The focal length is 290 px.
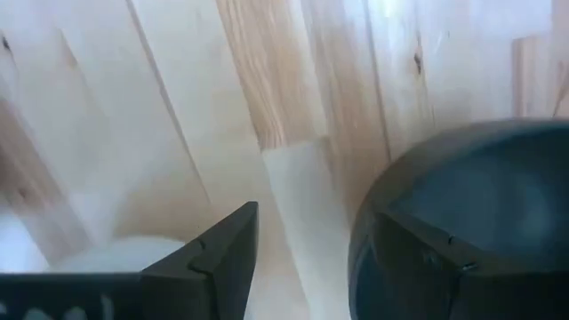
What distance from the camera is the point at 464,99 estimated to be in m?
0.173

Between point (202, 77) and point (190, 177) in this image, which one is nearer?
point (202, 77)

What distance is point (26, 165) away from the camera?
18.6 cm

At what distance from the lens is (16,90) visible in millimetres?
170

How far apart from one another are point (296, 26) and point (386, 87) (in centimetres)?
6.3

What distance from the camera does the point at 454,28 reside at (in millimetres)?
160

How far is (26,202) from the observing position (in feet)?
0.639

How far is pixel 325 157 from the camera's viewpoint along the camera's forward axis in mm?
186

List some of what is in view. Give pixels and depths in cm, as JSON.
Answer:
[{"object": "black bowl", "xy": [480, 179], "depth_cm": 17.8}]

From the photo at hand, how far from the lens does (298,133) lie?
0.590ft

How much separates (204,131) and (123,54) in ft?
0.203

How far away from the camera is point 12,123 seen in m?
0.176

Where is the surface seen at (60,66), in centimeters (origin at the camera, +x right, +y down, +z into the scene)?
(-13.0, -5.5, 16.5)

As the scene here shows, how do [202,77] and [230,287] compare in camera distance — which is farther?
[202,77]

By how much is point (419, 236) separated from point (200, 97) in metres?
0.142

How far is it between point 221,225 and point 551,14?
0.680 ft

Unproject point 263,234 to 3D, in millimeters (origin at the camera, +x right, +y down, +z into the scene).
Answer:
(-15, 51, 204)

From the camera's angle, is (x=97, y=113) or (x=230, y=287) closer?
(x=230, y=287)
